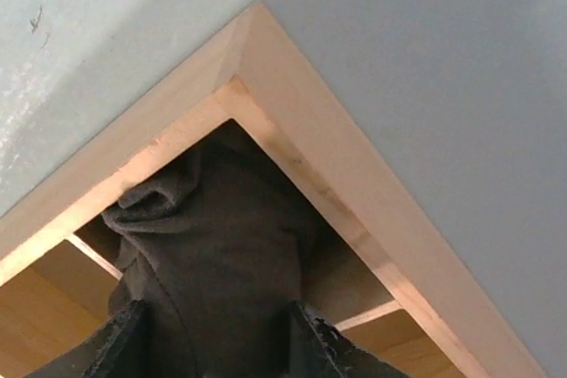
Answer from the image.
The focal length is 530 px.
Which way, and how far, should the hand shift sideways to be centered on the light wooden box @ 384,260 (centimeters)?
right 4.3
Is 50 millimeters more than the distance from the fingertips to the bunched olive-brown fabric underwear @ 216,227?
yes
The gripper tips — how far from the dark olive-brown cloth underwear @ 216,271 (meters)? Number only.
0.017
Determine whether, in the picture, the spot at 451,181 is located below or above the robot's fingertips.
above
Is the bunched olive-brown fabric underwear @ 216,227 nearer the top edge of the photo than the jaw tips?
yes
